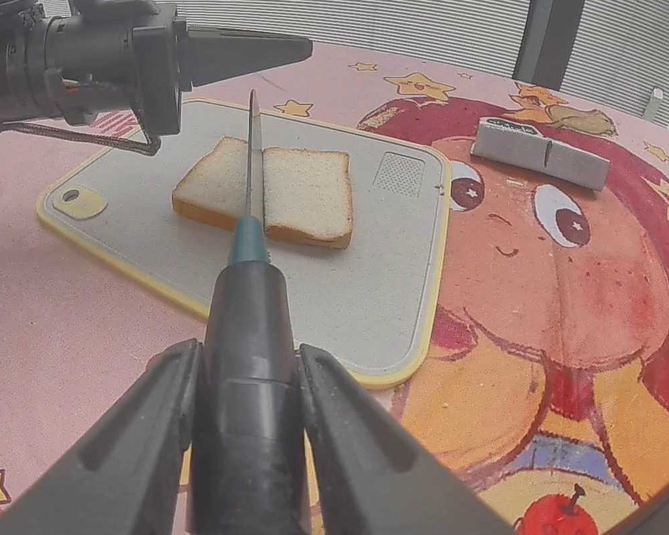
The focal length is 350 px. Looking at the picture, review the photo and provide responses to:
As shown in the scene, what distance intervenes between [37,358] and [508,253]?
0.258 meters

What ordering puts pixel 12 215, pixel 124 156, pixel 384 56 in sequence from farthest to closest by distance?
pixel 384 56, pixel 124 156, pixel 12 215

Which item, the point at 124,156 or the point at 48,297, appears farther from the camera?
the point at 124,156

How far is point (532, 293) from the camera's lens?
192mm

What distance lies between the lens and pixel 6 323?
132 millimetres

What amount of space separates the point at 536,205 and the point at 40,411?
0.315 metres

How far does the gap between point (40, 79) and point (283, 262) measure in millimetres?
157

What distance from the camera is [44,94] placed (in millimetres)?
115

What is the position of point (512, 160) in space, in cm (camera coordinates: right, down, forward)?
(14.6, -7.7, 26.5)

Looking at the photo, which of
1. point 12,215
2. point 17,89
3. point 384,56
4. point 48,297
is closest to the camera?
point 17,89

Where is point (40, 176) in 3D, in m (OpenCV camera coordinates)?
(-0.227, -0.059, 0.202)

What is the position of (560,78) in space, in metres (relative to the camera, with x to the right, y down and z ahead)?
(0.487, -0.346, 0.604)

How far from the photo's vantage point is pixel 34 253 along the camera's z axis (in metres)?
0.161

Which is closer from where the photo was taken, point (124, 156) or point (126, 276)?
point (126, 276)

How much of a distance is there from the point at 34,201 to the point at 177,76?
16.1cm

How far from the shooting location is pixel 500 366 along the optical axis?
0.164m

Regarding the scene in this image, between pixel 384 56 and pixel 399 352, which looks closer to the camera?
pixel 399 352

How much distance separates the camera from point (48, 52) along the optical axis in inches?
4.11

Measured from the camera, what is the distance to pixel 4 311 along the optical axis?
0.135 meters

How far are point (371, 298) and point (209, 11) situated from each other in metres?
1.120

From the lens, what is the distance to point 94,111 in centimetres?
13.7

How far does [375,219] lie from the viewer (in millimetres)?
212

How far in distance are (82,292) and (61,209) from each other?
0.242 feet
